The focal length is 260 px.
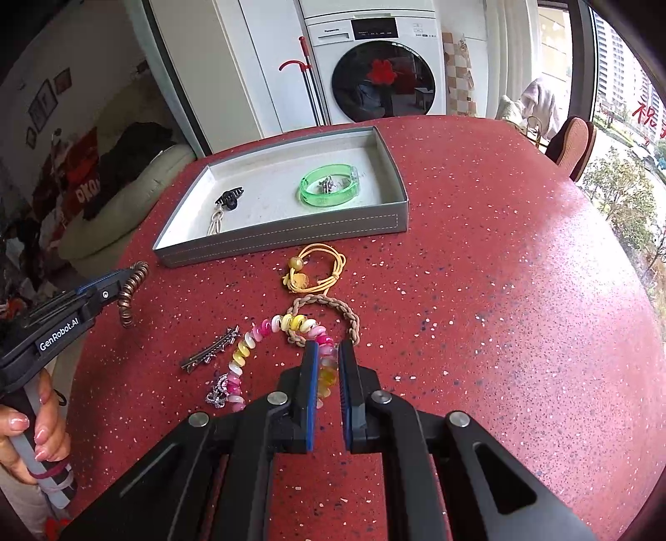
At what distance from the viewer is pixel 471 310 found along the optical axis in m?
0.177

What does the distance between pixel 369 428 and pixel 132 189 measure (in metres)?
1.167

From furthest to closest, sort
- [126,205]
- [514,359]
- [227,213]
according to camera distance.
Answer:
[126,205] > [227,213] > [514,359]

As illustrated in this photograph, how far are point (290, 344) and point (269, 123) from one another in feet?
3.845

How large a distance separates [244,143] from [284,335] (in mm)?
1049

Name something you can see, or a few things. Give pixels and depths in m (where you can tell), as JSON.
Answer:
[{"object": "braided brown bracelet", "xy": [333, 308]}, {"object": "yellow cord tie", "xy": [316, 266]}, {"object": "silver hair pin", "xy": [210, 350], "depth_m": 0.195}, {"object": "pink-and-yellow bead bracelet", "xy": [267, 331]}, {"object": "small silver trinket", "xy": [217, 393], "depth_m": 0.166}]

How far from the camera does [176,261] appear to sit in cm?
27.2

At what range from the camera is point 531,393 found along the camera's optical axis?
0.126 metres

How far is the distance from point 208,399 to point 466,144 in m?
0.478

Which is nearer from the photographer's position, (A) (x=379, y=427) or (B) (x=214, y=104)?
(A) (x=379, y=427)

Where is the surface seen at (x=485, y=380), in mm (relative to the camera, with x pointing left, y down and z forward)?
(-111, 67, 143)

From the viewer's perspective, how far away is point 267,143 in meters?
0.461

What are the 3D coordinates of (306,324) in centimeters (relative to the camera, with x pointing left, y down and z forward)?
(1.0, 2.1, 13.4)

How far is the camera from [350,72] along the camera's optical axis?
874 millimetres

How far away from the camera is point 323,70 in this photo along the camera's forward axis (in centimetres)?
87.3

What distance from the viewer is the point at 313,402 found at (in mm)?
74

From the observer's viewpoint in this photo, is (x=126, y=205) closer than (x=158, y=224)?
No

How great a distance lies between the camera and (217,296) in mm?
239
